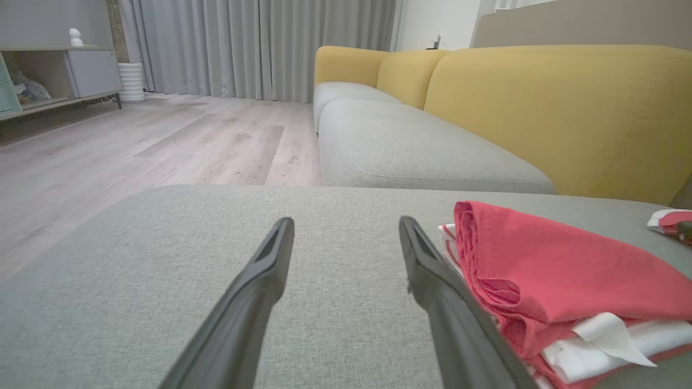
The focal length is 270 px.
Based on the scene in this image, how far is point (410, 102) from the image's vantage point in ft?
5.67

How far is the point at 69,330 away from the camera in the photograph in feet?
0.55

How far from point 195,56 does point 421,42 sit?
2.57 m

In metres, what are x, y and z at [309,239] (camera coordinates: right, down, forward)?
(-0.037, 0.034, 0.271)

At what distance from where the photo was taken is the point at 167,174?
122.1 cm

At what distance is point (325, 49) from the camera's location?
8.336 ft

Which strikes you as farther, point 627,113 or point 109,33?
point 109,33

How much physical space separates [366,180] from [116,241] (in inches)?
17.08

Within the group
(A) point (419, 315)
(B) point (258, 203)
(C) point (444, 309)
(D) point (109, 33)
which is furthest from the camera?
(D) point (109, 33)

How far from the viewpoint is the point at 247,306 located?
2.60 inches

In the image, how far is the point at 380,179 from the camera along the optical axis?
574 millimetres

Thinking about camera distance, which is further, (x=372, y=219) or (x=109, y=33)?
(x=109, y=33)

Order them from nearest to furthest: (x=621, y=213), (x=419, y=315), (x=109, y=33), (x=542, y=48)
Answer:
(x=419, y=315) < (x=621, y=213) < (x=542, y=48) < (x=109, y=33)

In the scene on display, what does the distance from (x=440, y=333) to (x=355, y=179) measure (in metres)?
0.53

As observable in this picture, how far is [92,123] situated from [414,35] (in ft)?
9.20

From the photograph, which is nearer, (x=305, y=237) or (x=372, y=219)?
(x=305, y=237)

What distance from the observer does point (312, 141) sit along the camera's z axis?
1916 mm

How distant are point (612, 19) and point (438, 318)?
1324 millimetres

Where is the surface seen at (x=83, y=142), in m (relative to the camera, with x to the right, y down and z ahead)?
(-1.545, -0.375, 1.487)

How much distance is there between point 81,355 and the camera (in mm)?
155

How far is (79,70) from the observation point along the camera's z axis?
176.6 cm

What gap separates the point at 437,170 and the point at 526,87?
20.45 inches

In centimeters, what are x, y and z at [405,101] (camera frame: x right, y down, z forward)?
(41.4, -71.7, 180.8)
